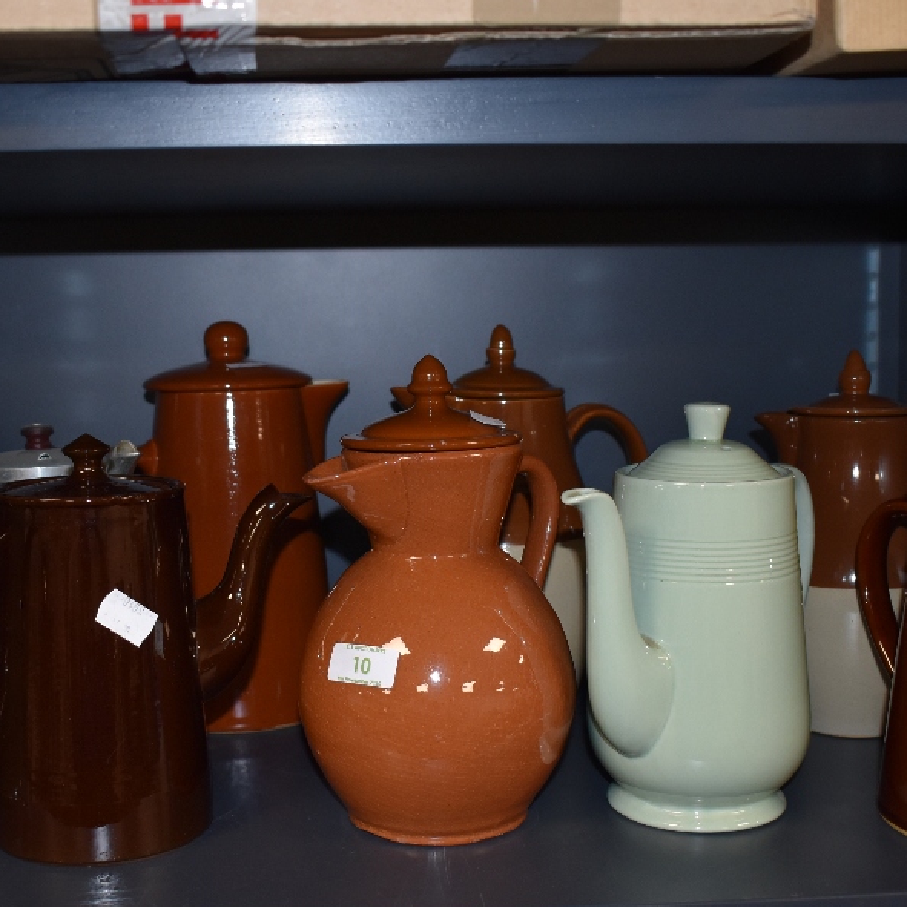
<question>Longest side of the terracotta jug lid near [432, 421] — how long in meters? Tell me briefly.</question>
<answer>0.091 m.</answer>
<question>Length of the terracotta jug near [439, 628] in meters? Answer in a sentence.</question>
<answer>It's 0.248 m long.</answer>
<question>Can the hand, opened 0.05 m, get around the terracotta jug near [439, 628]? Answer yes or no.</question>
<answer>No.</answer>
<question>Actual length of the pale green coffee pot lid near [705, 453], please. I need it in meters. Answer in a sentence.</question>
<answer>It comes to about 0.078 m.</answer>
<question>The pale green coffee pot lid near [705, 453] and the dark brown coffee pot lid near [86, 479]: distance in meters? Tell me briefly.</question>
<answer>roughly 0.322 m</answer>
